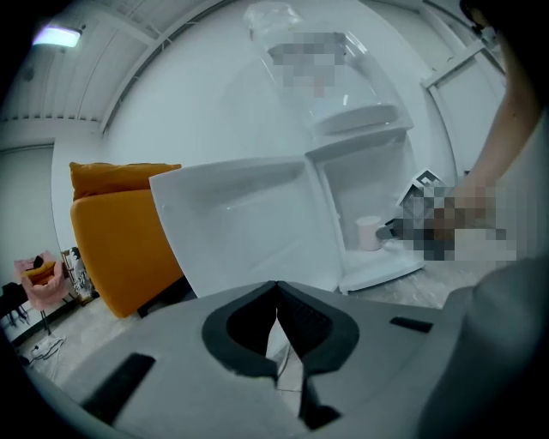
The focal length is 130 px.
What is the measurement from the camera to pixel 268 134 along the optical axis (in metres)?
0.602

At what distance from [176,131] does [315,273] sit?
121.5 cm

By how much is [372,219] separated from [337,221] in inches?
5.83

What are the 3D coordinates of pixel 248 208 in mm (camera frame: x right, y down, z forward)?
(-43, -16, 203)

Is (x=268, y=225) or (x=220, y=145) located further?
(x=220, y=145)

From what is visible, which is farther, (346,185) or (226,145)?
(226,145)

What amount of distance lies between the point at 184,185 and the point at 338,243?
360 millimetres

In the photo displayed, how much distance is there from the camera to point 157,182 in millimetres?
116

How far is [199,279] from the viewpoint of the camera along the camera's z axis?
139 millimetres

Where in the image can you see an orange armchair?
(119, 240)

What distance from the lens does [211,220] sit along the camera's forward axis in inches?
6.38

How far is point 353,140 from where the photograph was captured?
236 mm

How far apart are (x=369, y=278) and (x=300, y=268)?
219mm

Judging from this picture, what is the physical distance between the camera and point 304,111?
9.93 inches

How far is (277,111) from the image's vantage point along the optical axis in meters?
0.562

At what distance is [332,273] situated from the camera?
1.035ft

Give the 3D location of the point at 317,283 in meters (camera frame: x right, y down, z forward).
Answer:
(0.103, 0.156, 0.284)

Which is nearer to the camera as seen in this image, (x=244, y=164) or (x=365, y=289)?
(x=244, y=164)
